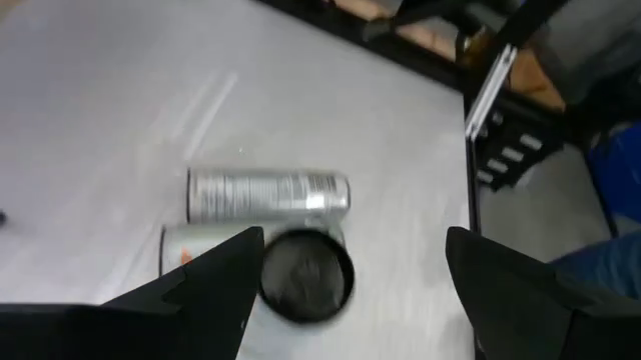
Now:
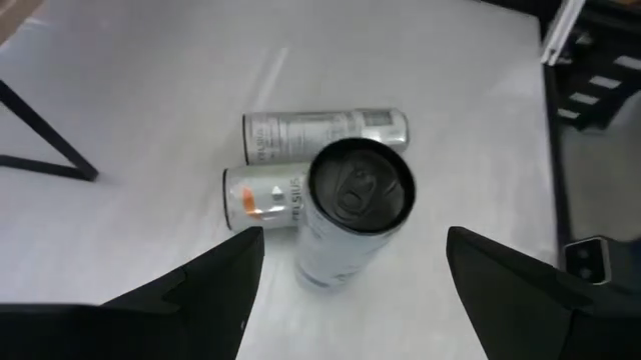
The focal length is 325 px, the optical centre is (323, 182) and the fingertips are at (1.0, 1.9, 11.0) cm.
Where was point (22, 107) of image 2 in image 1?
out of view
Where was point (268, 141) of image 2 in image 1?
[213, 200]
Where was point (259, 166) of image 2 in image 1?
[202, 226]
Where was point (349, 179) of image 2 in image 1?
[295, 267]
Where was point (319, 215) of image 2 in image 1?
[264, 305]
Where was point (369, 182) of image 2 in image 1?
[313, 273]
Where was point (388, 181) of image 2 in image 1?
[330, 269]
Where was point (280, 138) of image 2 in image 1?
[226, 198]
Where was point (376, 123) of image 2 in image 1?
[320, 188]
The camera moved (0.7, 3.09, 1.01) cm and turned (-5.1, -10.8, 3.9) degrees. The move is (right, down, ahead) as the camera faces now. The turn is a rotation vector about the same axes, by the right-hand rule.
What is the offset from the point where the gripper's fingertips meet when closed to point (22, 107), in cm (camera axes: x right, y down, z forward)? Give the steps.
In image 1: out of view, so can't triangulate
Depth ≈ 21.1 cm
Right of the camera ≈ -19.8 cm
Down from the camera ≈ -5.0 cm
Offset = (right, down, depth) - fingertips = (-19.8, -5.0, 21.1) - (1.0, 1.9, 11.0) = (-20.8, -6.9, 10.1) cm
Between the fingers? no
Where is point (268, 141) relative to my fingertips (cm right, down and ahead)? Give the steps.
In image 1: (213, 200)
Lens distortion: small
Corrected for the turn = (213, 200) rotated by (5.1, 10.8, -3.9) degrees = (278, 176)
Shift in y = 176 - 141 = 35 px
Pixels from centre = 176 - 182 = -6 px
Depth = (focal length · move down - pixels from centre · move ahead) / shift = (325 · 3.09 - (-6) · 1.01) / 35 = (1004.25 - (-6.06)) / 35 = 1010.31 / 35 = 28.9 cm
Right of the camera = (x - centre x) · depth / focal length = (268 - 323) · 28.9 / 325 = -4.9 cm
Down from the camera = (y - centre y) · depth / focal length = (141 - 182) · 28.9 / 325 = -3.6 cm
Offset = (right, down, depth) - fingertips = (-4.9, -3.6, 28.9) - (1.0, 1.9, 11.0) = (-5.9, -5.5, 17.9) cm
Between the fingers? no
